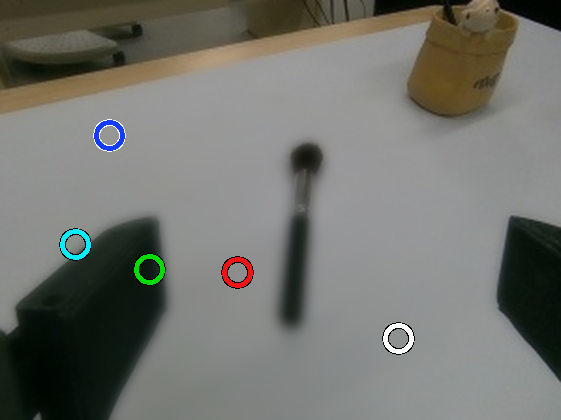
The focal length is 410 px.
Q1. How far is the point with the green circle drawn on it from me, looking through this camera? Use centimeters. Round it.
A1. Maybe 9 centimeters.

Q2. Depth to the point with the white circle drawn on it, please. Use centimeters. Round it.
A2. Its depth is about 21 centimeters.

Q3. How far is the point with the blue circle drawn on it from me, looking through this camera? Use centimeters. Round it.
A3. 34 centimeters.

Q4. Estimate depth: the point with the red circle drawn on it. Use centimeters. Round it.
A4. About 24 centimeters from the camera.

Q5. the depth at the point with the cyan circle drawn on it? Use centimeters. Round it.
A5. Close to 25 centimeters.

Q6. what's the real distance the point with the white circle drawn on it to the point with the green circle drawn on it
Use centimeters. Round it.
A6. ~16 centimeters

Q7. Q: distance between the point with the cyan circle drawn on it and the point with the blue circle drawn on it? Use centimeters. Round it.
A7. 12 centimeters or so.

